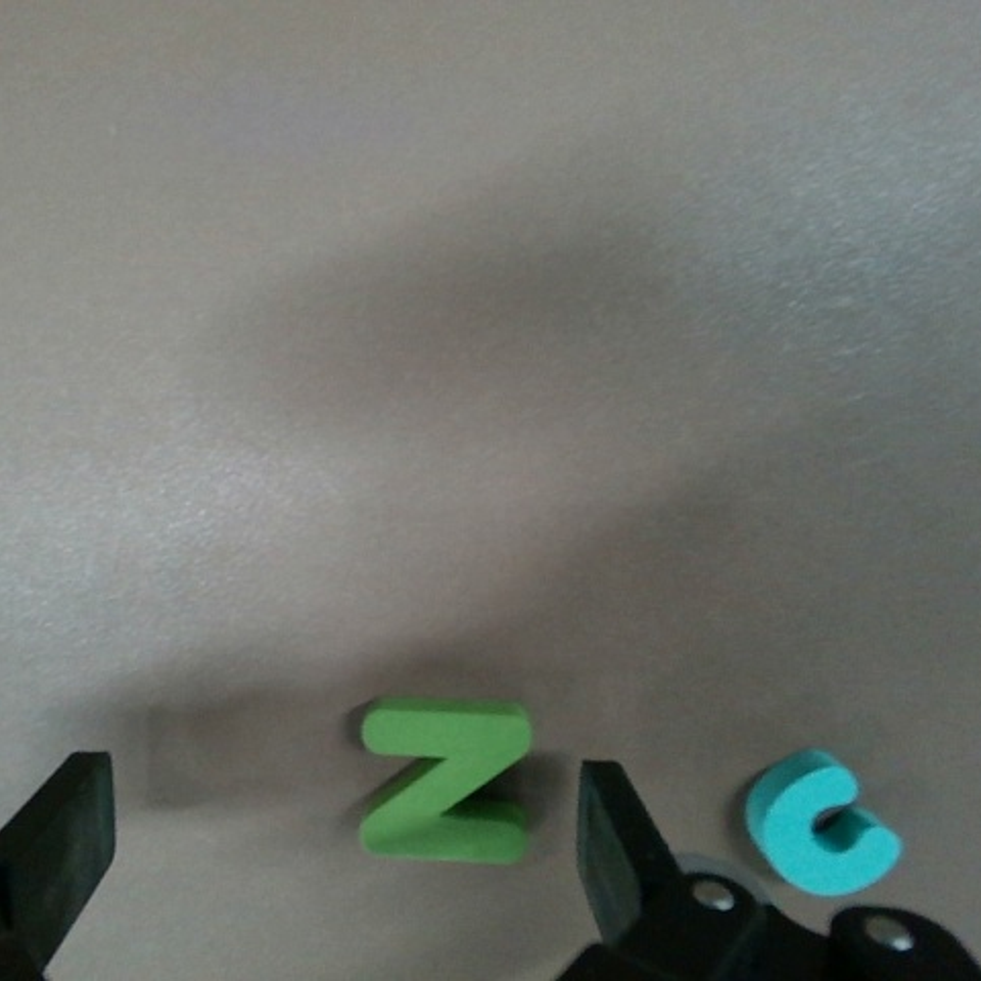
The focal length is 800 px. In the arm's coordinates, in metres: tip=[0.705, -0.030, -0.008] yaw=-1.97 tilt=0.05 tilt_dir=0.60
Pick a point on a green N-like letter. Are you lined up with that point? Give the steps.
Green N-like letter: at (424, 816)
Going straight down, the gripper lands at: (347, 798)
Error right in the picture ≈ 0.016 m
Error up in the picture ≈ 0.003 m
Picture right, in the arm's axes = (cos(yaw), sin(yaw)) = (cos(-1.97), sin(-1.97)) = (-0.389, -0.921)
Picture up, in the arm's axes = (-sin(yaw), cos(yaw)) = (0.921, -0.389)
Move = error right × picture right + error up × picture up = 0.016 × (-0.389, -0.921) + 0.003 × (0.921, -0.389) = (-0.003, -0.016) m
Target = tip + move = (0.705, -0.030) + (-0.003, -0.016) = (0.702, -0.046) m
Length of the move = √((-0.003)² + (-0.016)²) = 0.016 m
Lined up (within 0.02 m)? 0.016 < 0.02, so yes
